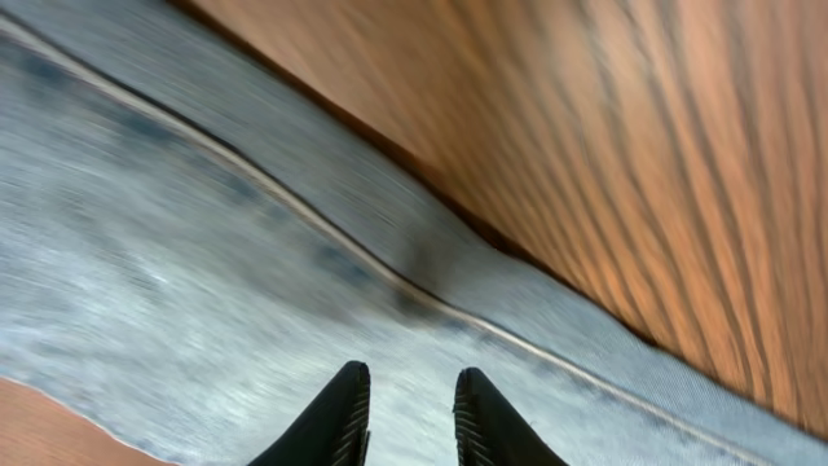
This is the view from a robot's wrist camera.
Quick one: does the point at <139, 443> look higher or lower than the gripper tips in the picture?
The point at <139, 443> is lower in the picture.

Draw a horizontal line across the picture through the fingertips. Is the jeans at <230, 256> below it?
No.

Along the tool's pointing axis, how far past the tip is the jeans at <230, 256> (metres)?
0.03 m in the pointing direction.

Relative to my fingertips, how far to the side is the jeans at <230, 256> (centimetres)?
5 cm to the left, roughly.

